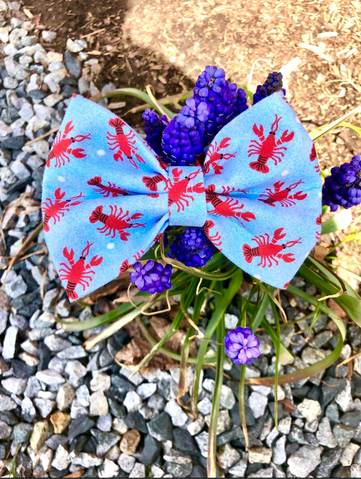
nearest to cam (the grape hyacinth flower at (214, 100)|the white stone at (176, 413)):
grape hyacinth flower
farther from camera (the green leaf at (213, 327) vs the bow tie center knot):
green leaf
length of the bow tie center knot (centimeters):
2.5
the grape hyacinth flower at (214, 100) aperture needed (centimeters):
1.7
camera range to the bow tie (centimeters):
24.4
